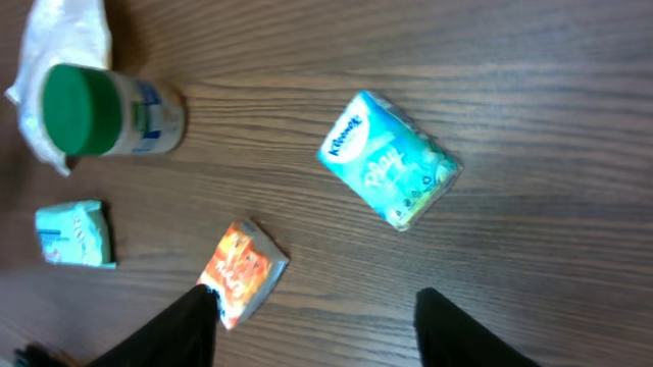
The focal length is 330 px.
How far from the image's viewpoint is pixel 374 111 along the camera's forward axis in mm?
191

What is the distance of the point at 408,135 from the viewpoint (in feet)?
0.609

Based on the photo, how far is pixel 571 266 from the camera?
0.180 metres

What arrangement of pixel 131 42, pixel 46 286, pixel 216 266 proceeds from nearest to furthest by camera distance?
1. pixel 216 266
2. pixel 131 42
3. pixel 46 286

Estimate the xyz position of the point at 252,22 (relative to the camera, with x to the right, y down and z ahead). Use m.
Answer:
(-0.056, -0.125, 0.258)

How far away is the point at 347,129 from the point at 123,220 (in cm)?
28.9

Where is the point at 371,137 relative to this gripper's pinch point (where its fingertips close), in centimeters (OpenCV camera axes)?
(2.8, -6.1, 9.7)

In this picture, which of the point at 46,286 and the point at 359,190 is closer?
the point at 359,190

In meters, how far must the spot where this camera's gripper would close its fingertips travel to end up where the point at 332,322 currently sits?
0.174

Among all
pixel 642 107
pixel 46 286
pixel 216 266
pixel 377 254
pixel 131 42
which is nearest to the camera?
pixel 642 107

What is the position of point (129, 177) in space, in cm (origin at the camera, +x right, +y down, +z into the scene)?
(-20.5, -0.4, 34.6)

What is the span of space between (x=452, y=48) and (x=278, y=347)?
0.262 meters

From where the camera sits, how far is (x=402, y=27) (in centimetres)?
20.8

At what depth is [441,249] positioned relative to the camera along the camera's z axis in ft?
0.692

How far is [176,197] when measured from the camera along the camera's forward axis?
12.48 inches

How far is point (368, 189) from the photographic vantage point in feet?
0.643

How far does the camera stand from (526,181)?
0.186m

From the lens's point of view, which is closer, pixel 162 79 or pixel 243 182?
pixel 243 182

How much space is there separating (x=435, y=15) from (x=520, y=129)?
0.085 metres

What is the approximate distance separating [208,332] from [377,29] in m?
0.200

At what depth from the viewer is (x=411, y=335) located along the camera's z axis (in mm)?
225

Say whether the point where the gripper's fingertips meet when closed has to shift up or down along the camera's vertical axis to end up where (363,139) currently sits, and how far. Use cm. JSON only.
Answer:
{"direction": "up", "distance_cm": 6.0}

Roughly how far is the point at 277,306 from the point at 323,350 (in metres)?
0.051

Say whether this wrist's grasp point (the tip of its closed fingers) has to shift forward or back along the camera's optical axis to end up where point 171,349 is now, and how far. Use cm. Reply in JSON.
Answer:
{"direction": "back", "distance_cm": 2.6}

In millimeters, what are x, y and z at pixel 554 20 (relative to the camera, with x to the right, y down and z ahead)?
(122, -85, 173)

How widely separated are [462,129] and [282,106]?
0.428ft

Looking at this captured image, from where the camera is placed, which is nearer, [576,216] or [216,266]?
[576,216]
